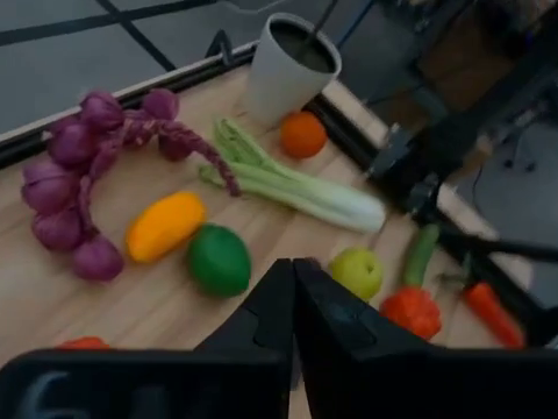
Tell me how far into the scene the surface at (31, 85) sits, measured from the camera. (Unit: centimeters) The depth is 145.1 centimeters.
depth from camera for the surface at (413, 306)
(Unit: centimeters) Roughly 52.3 centimeters.
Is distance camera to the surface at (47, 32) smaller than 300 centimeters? Yes
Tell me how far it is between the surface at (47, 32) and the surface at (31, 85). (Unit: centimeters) They're about 35.0 centimeters apart.
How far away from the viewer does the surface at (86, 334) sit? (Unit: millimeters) Somewhere near 352 millimeters.
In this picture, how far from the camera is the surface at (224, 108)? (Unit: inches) It's roughly 24.5 inches from the lens.
